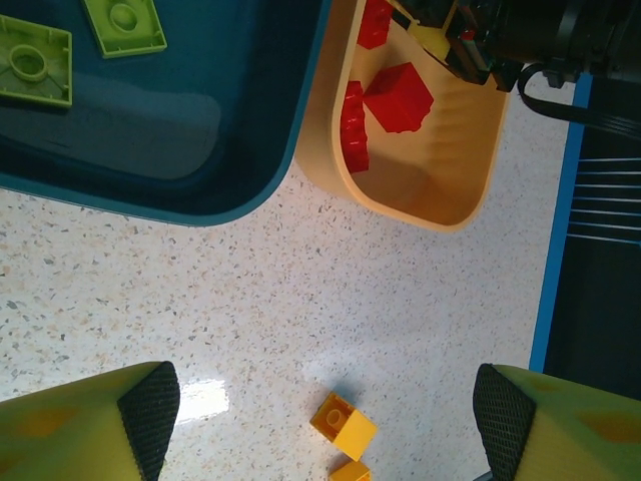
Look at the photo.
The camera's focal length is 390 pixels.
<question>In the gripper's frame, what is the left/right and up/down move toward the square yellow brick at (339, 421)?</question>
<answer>1.1 cm to the right, 19.5 cm down.</answer>
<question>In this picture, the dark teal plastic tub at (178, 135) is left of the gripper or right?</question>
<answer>Left.</answer>
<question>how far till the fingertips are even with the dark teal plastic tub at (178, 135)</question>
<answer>16.1 cm.</answer>
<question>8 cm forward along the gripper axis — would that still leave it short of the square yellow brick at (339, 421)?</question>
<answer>Yes.</answer>
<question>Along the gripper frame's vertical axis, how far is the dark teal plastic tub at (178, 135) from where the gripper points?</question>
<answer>2.4 cm up.</answer>
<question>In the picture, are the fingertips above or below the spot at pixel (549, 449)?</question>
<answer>Above.</answer>
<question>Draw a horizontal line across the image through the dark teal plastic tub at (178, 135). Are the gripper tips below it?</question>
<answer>Yes.</answer>
